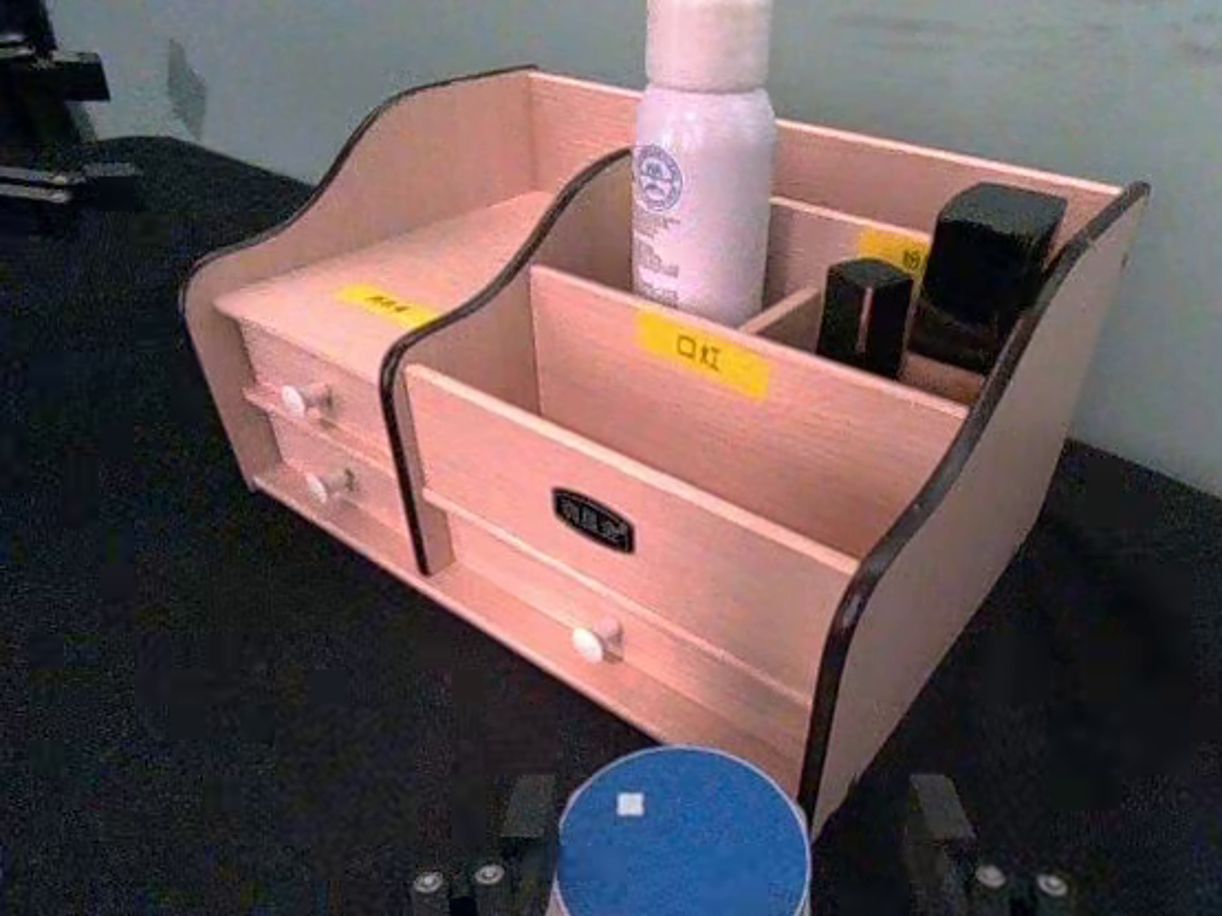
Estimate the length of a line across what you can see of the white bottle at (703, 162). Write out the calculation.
True size ≈ 4.3 cm
Edge pixels: (633, 162), (773, 162)
Size in pixels = 773 − 633 = 140 px
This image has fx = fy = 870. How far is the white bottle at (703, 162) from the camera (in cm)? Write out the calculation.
Distance from the camera = focal length × true size ÷ size in pixels = 870 × 4.3 ÷ 140 = 26.7 cm
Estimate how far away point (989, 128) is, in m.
0.374
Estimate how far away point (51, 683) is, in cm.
28.1
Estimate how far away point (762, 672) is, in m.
0.235
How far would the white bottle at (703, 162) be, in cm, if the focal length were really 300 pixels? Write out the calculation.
Distance from the camera = focal length × true size ÷ size in pixels = 300 × 4.3 ÷ 140 = 9.2 cm
